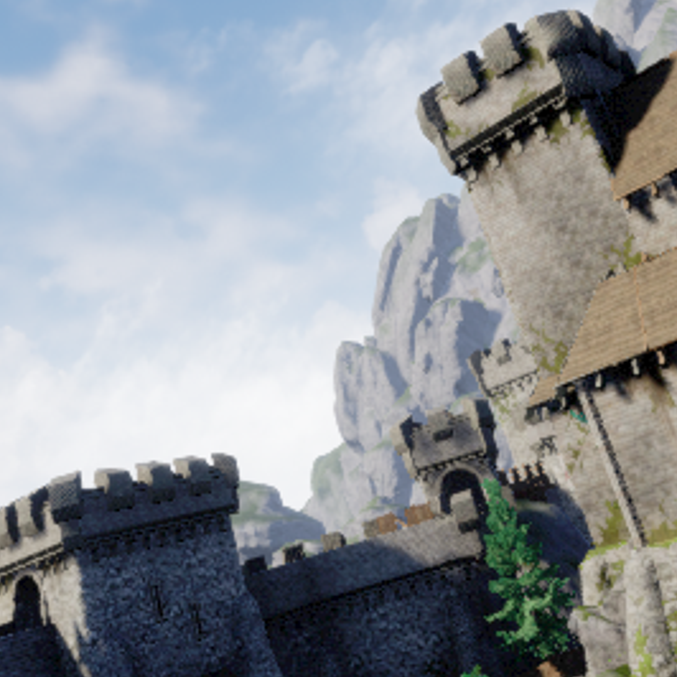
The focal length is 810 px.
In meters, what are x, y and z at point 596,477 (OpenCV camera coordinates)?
(9.84, 5.03, 31.44)

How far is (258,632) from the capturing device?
154ft

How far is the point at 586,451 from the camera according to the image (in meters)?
31.7

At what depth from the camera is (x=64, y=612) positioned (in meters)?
42.0

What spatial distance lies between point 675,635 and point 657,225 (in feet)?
45.0

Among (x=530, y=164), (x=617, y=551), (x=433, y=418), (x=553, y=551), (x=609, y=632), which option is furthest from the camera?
(x=433, y=418)

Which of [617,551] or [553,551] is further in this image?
[553,551]

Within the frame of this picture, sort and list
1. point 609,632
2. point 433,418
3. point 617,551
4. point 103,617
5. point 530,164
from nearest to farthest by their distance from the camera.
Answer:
point 609,632, point 617,551, point 530,164, point 103,617, point 433,418

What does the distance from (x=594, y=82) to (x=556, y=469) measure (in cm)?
4150

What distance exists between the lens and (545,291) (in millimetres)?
32630

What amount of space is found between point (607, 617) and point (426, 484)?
27.4 meters

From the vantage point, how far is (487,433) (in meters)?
55.8

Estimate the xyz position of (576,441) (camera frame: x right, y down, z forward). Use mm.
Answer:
(9260, 3775, 31950)

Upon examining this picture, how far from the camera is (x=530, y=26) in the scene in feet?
105

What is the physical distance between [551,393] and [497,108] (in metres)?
12.0

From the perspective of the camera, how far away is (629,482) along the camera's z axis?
27532 millimetres

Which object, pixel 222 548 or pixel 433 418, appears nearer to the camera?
pixel 222 548

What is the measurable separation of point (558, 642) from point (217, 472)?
20.4m

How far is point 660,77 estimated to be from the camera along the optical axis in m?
31.7

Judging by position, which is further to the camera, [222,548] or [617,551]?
[222,548]

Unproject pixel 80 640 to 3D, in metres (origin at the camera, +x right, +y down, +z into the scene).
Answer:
(-12.07, 13.85, 41.07)

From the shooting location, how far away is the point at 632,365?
1076 inches

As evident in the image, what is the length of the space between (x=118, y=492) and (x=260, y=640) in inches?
460
